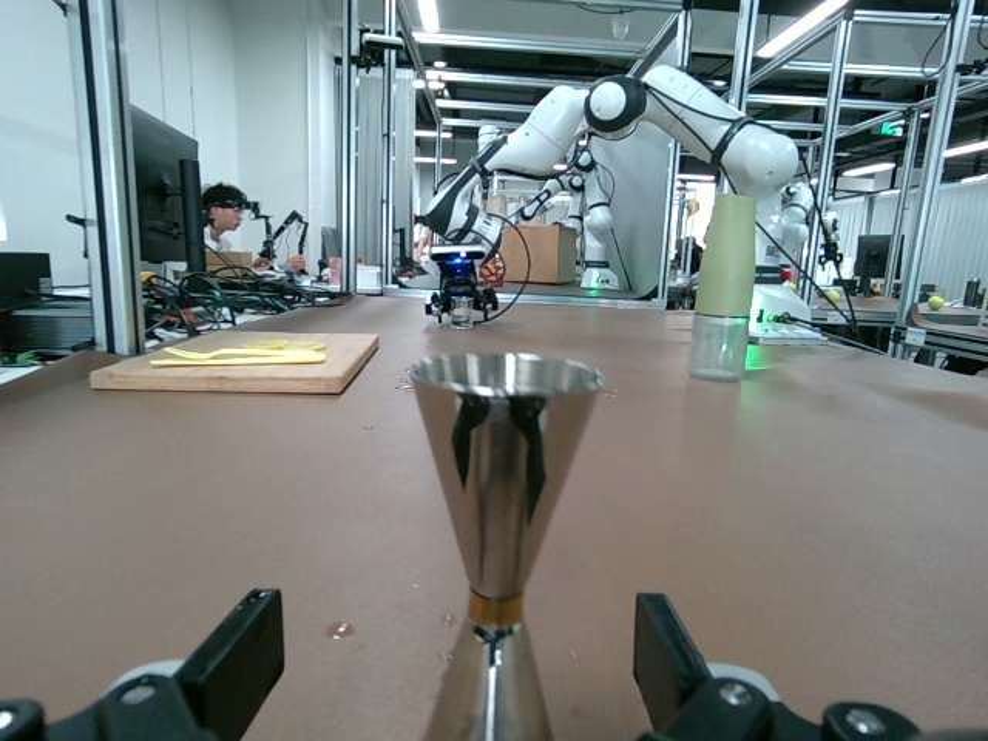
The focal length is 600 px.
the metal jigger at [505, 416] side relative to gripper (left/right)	Right
